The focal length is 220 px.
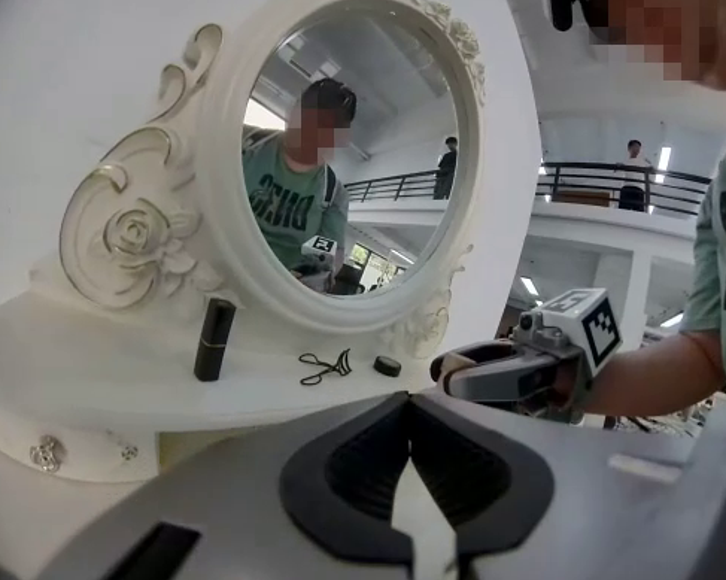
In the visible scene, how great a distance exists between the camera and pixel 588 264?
2338 mm

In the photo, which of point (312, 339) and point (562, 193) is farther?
point (562, 193)

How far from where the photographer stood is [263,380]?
22.8cm

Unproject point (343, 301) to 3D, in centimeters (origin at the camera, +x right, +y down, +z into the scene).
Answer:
(-3.0, 1.8, 34.4)

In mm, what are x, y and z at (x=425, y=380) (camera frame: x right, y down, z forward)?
(127, 193, 442)

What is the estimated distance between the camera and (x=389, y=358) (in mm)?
409

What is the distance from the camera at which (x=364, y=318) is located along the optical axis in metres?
0.359

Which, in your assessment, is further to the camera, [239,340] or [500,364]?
[239,340]

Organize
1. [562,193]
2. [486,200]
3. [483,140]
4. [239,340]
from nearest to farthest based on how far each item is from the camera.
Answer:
[239,340] < [483,140] < [486,200] < [562,193]

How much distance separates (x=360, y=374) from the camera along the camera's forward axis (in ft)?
1.118

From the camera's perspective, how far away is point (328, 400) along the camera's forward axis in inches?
9.57

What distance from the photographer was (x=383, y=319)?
15.06 inches

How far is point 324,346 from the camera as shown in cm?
33.7

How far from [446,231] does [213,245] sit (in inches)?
17.32

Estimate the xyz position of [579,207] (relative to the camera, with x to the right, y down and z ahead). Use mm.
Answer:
(2528, -989, 1842)

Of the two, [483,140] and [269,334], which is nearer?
[269,334]

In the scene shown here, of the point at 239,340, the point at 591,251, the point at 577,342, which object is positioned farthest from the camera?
the point at 591,251

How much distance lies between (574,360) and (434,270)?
332 mm

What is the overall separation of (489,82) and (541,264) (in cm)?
395.1

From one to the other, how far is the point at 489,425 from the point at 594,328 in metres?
0.183

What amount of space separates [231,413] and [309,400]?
0.273 feet

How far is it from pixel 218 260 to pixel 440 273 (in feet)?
1.307

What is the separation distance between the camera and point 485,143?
0.445 meters
